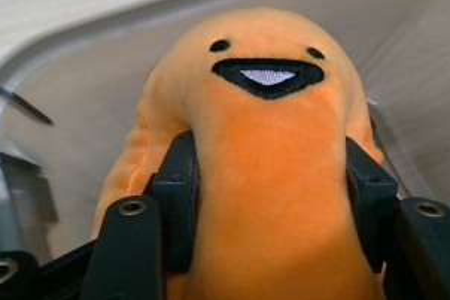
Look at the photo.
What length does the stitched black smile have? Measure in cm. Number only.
2.8

